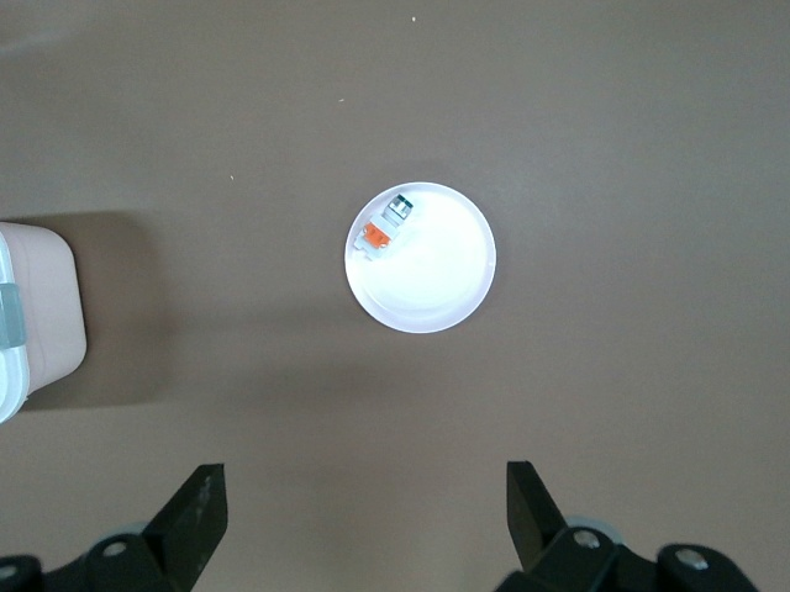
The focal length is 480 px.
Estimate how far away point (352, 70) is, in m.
0.58
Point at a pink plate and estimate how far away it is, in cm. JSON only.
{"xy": [443, 284], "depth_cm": 60.0}
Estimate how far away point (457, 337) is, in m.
0.61
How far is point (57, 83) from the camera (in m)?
0.60
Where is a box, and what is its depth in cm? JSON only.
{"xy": [36, 307], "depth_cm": 52.3}
